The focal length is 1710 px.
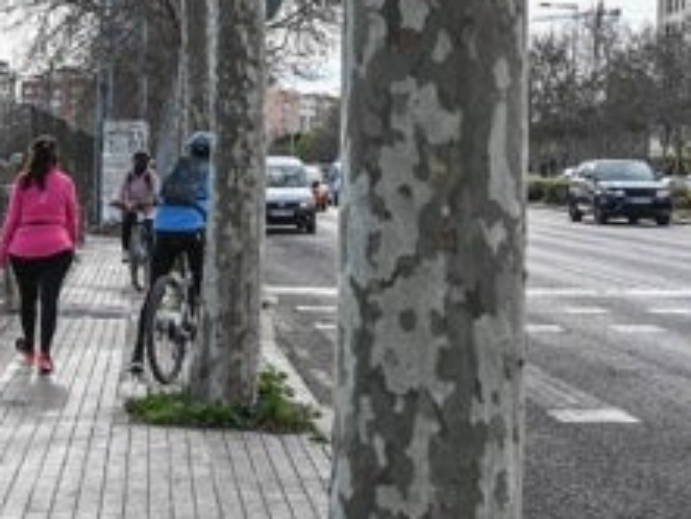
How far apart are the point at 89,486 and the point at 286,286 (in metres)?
15.4

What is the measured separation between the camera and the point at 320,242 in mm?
36668

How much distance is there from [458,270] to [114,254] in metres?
27.1

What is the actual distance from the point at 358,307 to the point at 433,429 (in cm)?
28

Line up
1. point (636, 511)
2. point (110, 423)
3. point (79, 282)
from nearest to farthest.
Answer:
point (636, 511)
point (110, 423)
point (79, 282)

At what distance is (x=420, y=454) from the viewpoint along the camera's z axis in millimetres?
3353

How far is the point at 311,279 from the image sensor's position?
83.5ft

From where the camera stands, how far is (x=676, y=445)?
11.1m

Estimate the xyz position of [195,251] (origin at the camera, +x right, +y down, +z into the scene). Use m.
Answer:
(-1.11, -0.06, 12.75)

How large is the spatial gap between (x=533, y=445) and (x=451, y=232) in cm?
766

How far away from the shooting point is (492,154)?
3.34m

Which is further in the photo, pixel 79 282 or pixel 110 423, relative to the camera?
pixel 79 282

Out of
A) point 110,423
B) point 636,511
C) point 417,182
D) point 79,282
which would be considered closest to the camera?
point 417,182

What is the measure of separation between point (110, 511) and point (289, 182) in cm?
3138

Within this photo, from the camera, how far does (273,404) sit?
11.0 meters

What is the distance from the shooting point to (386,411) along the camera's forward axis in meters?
3.37

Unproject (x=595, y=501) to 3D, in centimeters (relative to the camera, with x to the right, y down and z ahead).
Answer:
(130, 128, 921)

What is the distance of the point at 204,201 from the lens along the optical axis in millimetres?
12741

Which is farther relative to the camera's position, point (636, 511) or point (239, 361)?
point (239, 361)

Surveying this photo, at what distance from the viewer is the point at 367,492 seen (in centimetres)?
341

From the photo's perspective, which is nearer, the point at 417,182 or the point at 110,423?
the point at 417,182

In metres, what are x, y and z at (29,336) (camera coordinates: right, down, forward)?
(-2.44, 0.59, 13.13)

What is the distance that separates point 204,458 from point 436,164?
6507 millimetres
